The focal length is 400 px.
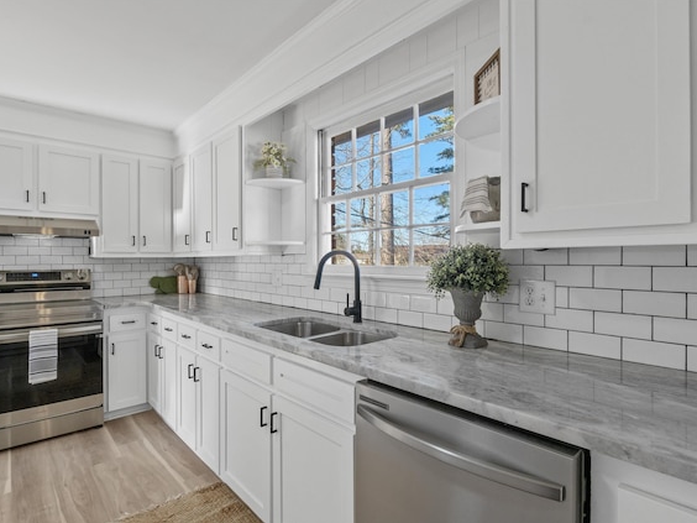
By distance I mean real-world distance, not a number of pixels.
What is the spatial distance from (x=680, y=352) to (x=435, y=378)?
29.8 inches

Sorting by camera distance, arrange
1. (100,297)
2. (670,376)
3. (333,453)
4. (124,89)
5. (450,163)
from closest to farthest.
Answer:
(670,376) → (333,453) → (450,163) → (124,89) → (100,297)

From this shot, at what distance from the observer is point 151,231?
3746 mm

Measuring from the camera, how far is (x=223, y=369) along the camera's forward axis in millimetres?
2188

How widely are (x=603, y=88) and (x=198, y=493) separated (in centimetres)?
257

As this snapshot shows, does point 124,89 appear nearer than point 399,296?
No

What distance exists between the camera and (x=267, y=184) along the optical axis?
276 centimetres

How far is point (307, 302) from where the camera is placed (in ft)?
8.75

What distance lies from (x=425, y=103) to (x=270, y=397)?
164cm

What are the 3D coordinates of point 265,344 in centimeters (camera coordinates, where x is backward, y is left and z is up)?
(-181, 38, -37)

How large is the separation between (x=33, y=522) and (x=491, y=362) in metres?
2.36

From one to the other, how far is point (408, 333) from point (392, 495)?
29.0 inches

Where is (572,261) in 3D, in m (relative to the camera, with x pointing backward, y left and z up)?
(-1.46, -0.81, 0.00)

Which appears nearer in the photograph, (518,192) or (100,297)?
(518,192)

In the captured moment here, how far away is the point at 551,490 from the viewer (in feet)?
2.87

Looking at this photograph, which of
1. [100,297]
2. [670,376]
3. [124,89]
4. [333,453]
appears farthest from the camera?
[100,297]

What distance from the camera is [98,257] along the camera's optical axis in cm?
356

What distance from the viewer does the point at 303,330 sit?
237 cm

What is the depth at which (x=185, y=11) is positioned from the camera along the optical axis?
2004 millimetres

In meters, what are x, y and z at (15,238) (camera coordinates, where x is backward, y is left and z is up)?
(-3.23, 2.73, 0.19)

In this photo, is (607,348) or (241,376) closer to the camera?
(607,348)

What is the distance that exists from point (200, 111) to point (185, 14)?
1.37 metres

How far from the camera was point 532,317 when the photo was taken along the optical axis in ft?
5.13
